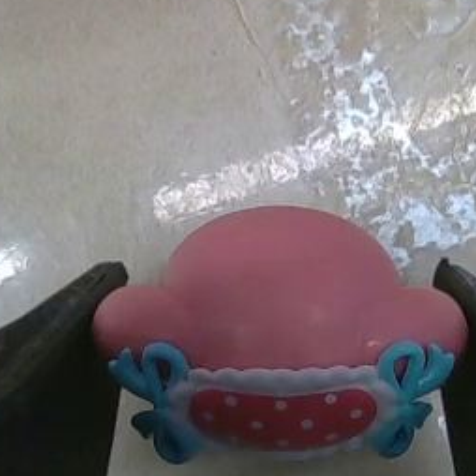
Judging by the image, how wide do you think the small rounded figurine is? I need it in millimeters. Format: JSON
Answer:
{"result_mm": 41}
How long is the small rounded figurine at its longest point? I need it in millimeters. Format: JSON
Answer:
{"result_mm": 59}
